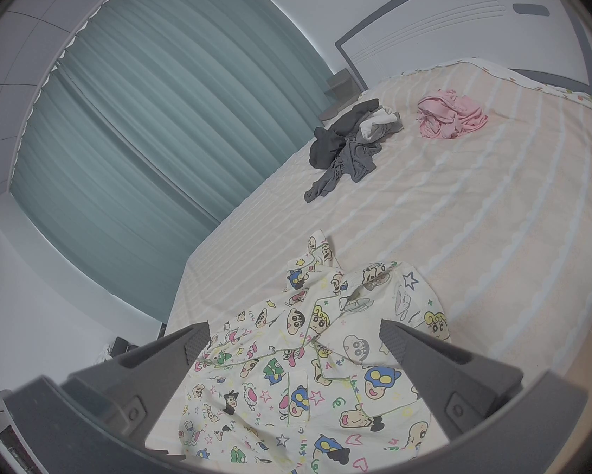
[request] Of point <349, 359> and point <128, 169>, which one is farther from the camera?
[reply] point <128, 169>
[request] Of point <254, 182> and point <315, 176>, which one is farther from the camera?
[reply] point <254, 182>
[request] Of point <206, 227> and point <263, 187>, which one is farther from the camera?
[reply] point <206, 227>
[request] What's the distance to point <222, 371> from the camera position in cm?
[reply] 36.3
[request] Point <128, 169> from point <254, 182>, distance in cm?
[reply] 113.7
